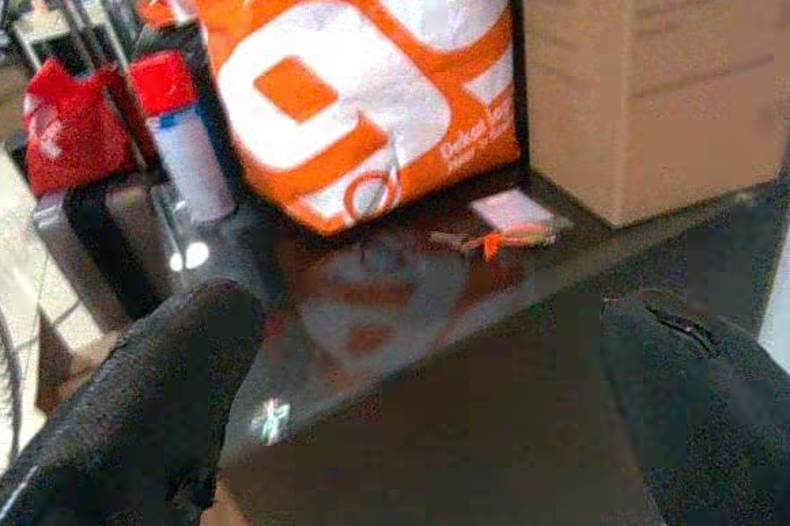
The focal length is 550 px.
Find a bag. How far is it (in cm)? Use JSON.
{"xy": [362, 57], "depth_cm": 52.6}
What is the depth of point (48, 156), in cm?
106.4
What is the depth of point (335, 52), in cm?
51.9
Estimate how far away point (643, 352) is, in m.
0.08
